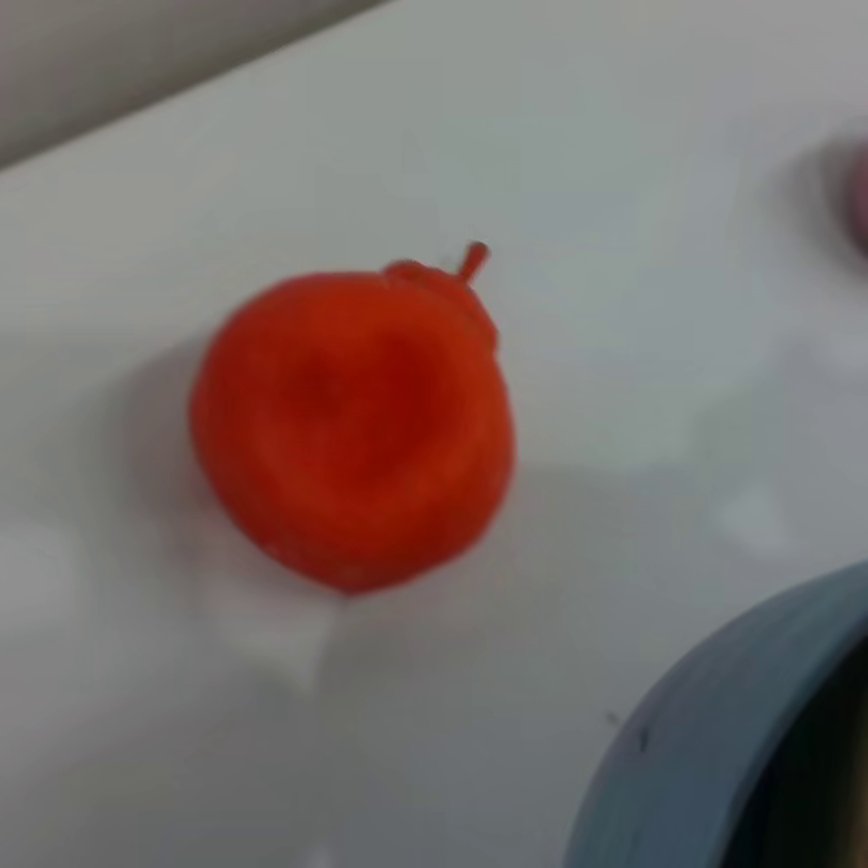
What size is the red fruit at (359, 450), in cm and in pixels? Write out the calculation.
Physical size ≈ 7.9 cm
Opposite edges: (327, 274), (384, 587)
Apparent size = √((384 - 327)² + (587 - 274)²) = 318 px
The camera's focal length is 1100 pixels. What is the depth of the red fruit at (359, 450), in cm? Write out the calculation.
Distance from the camera = focal length × physical size / apparent size = 1100 × 7.9 / 318 = 27.3 cm
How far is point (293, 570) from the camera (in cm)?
28.6
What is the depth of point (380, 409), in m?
0.265
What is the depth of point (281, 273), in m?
0.331
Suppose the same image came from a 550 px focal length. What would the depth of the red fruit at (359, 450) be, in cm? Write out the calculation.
Distance from the camera = focal length × physical size / apparent size = 550 × 7.9 / 318 = 13.7 cm
